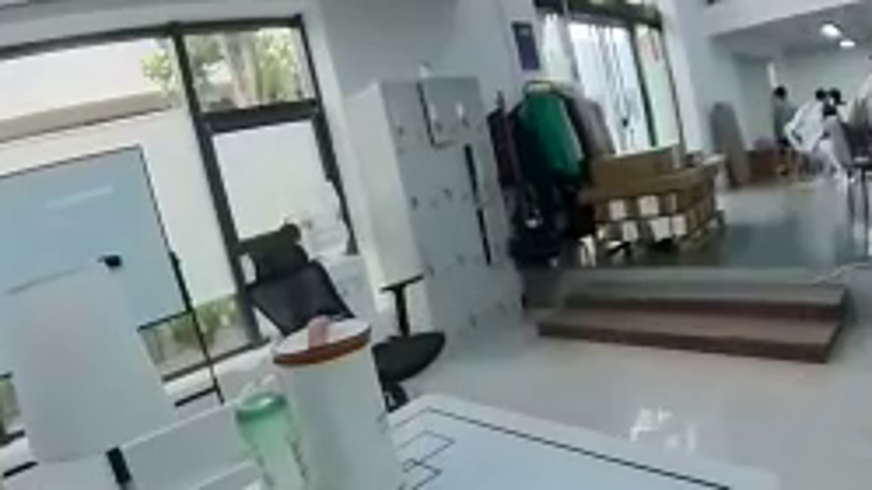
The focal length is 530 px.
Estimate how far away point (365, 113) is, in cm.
325.3
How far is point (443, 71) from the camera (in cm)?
395.5
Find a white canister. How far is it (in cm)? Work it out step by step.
Position in the image: (337, 418)
Edges: (300, 426), (381, 407)
Apparent size = sqrt((381 - 300)^2 + (426 - 407)^2) = 83 px
True size: about 10.2 cm
Distance = focal length * true size / apparent size = 530 * 10.2 / 83 = 65.1 cm
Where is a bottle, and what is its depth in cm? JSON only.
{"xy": [267, 460], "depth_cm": 61.3}
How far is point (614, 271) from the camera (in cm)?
355.7
